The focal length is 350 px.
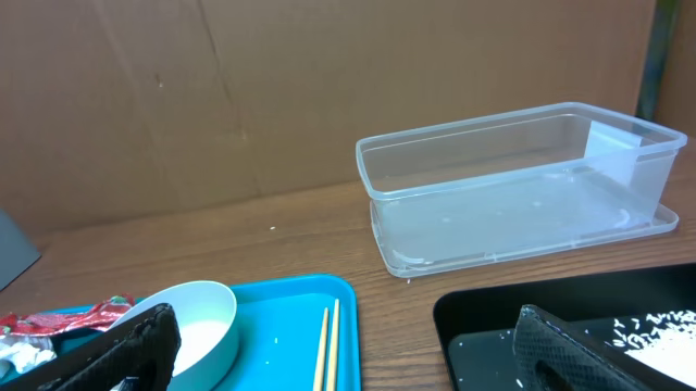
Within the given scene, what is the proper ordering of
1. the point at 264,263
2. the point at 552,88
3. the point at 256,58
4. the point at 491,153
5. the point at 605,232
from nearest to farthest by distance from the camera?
the point at 605,232
the point at 264,263
the point at 491,153
the point at 256,58
the point at 552,88

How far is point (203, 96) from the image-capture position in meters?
0.564

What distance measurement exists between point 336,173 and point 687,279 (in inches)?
18.47

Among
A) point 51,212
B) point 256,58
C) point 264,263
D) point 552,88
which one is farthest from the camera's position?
point 51,212

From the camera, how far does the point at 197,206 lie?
2.144ft

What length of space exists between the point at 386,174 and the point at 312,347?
0.867 ft

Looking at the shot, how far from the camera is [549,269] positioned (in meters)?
0.352

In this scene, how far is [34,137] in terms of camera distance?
58.6cm

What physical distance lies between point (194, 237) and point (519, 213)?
0.461 m

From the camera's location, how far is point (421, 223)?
1.164 ft

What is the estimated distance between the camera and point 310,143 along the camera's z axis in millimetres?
607

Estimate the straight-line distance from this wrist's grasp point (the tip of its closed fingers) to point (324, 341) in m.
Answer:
0.237

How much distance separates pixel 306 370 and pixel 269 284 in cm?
11.4

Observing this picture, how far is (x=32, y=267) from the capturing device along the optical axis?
556 millimetres

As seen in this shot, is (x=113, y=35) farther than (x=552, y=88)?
No

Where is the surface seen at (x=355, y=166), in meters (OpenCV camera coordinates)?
(0.018, -0.049, 0.629)

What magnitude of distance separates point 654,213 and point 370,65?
1.339 feet

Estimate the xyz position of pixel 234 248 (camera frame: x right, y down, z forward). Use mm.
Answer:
(-158, 77, 503)

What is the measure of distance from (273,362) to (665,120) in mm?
732

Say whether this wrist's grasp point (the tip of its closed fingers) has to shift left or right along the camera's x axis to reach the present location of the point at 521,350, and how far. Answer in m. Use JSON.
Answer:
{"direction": "right", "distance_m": 0.046}

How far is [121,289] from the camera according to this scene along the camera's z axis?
45.6 cm

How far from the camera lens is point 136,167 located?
0.614 meters

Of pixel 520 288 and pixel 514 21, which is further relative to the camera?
pixel 514 21

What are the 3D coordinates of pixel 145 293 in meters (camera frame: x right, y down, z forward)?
(-0.250, 0.125, 0.439)

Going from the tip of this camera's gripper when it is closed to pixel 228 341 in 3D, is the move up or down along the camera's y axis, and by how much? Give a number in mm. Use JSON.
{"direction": "down", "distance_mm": 90}

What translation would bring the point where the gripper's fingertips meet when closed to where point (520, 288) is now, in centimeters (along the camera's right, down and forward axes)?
(14.2, 4.2, 18.9)
